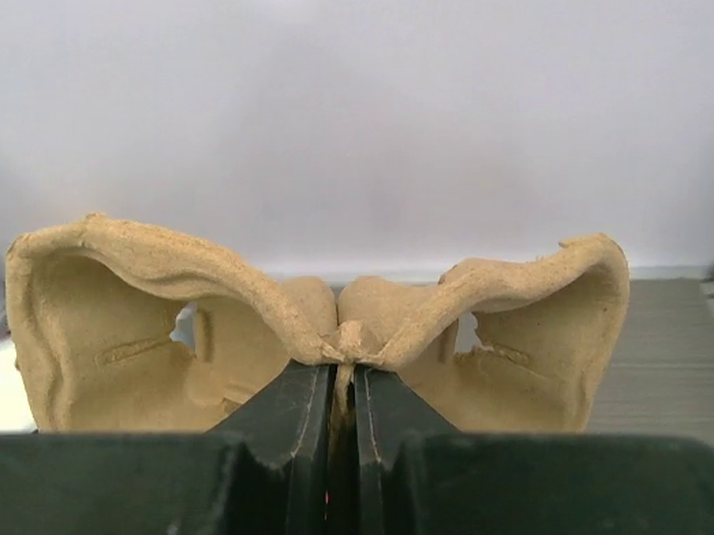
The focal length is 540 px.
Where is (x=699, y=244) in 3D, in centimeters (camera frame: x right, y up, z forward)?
(48.5, 3.2, 75.7)

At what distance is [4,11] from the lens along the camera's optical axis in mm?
621

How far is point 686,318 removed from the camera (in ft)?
2.32

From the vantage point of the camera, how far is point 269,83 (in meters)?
0.65

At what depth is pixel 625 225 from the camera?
2.454 feet

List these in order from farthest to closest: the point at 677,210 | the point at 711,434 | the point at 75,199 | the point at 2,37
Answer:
the point at 75,199 > the point at 677,210 > the point at 2,37 > the point at 711,434

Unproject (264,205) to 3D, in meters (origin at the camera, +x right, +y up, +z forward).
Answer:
(-0.138, 0.091, 0.795)

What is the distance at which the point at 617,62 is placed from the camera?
1.938ft

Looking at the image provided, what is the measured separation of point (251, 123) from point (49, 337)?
1.924 feet

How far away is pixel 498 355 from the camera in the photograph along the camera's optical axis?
0.16 m

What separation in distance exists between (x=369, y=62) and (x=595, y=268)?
536mm

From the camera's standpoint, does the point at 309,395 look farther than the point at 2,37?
No

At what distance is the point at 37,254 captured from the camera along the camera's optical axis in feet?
0.44

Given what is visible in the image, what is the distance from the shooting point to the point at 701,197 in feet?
2.30

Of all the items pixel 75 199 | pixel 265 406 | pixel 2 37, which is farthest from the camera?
pixel 75 199

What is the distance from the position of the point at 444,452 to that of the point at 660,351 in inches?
29.66

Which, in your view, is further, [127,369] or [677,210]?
[677,210]

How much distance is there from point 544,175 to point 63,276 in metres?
0.66

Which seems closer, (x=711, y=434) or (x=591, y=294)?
(x=591, y=294)

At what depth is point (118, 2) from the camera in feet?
1.97

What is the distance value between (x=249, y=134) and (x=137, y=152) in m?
0.17

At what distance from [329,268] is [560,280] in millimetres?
746

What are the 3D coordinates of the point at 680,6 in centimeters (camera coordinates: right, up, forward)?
(32.5, 26.3, 54.5)
